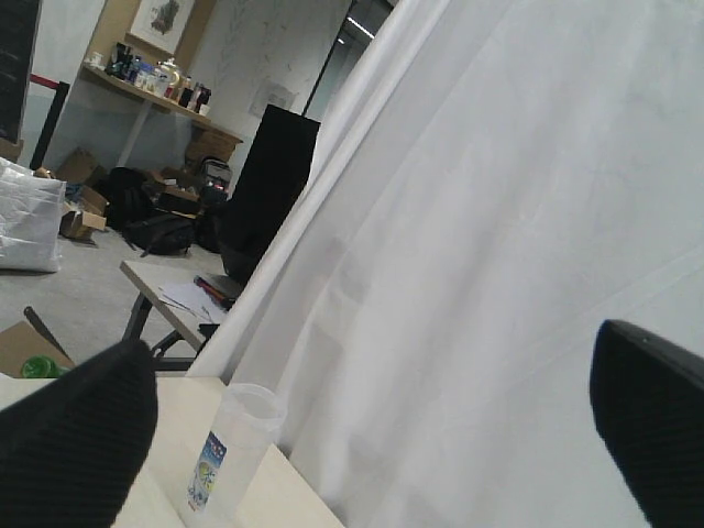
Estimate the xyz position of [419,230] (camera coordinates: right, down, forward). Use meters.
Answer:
(0.104, -0.017, 0.819)

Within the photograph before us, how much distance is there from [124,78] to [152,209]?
112.2 centimetres

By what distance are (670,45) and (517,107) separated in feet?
0.652

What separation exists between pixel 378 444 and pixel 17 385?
0.536m

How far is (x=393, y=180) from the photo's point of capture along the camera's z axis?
2.833 ft

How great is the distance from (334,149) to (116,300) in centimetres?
279.9

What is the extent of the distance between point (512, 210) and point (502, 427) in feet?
0.957

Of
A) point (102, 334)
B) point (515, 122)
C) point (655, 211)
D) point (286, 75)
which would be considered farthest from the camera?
point (286, 75)

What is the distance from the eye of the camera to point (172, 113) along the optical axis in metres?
5.081

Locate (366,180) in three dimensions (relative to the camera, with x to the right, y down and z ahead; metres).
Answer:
(0.026, -0.101, 0.900)

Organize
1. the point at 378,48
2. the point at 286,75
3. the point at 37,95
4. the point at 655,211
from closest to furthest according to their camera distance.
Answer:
the point at 655,211
the point at 378,48
the point at 37,95
the point at 286,75

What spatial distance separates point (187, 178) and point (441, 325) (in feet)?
15.702

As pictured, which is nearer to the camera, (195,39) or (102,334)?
(102,334)

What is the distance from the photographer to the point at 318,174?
934 millimetres

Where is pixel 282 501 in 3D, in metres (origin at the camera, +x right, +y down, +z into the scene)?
(-0.102, 0.385, 0.811)

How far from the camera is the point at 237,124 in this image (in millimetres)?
5353

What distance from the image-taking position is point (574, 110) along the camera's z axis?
2.436 feet

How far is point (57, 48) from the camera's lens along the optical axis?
14.035ft

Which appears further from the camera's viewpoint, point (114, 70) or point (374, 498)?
point (114, 70)

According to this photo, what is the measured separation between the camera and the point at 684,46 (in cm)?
69.9

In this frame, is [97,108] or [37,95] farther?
[97,108]

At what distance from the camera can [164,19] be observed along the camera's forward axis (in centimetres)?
476.2

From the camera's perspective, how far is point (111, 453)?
0.311ft
